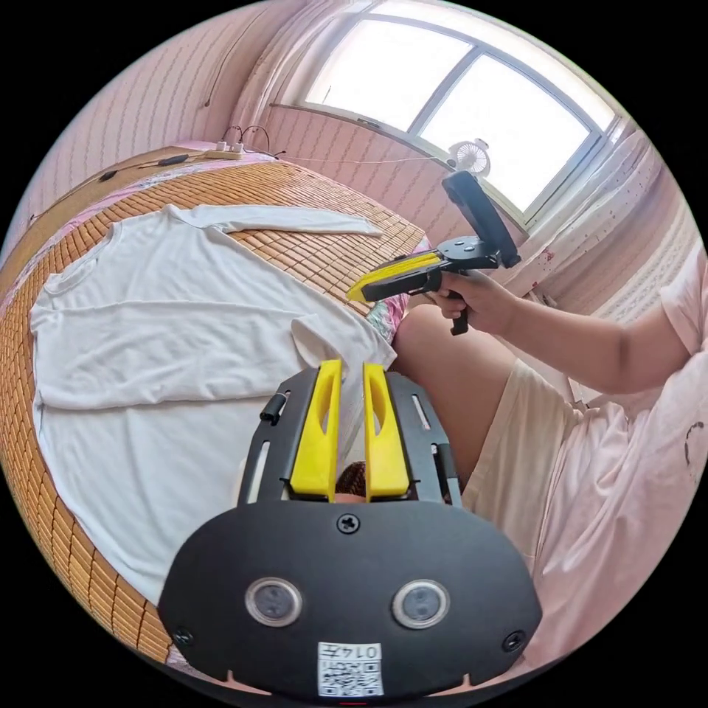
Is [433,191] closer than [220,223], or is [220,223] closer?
[220,223]

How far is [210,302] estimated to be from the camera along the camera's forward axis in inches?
9.27

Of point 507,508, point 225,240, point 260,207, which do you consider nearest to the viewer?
point 507,508

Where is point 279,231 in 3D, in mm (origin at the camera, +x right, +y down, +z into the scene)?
(-169, -284, 386)

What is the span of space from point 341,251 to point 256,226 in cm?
19.7

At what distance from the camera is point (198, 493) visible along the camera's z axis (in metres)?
0.139

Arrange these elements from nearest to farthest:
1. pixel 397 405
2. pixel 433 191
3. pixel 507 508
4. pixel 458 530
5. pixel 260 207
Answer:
pixel 458 530
pixel 397 405
pixel 507 508
pixel 260 207
pixel 433 191

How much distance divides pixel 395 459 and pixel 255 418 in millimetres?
182

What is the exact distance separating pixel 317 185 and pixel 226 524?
3.259 ft

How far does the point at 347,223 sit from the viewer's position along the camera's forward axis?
0.520m

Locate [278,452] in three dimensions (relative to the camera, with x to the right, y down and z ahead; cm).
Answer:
(-2.8, 3.3, 6.9)

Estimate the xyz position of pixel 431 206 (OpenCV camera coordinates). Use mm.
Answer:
(510, -1038, 1122)

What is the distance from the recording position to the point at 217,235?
0.291 m

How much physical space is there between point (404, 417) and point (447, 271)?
177mm

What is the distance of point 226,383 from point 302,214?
47.9cm

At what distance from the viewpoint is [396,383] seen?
10.2 cm

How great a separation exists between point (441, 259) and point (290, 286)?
228mm

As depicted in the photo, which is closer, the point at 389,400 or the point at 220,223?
the point at 389,400

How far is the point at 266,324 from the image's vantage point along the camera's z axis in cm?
26.2

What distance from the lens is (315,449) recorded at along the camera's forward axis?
0.235 ft

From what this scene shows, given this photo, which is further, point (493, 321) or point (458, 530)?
point (493, 321)

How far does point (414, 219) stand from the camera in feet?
4.043

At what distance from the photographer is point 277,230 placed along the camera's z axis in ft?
1.262
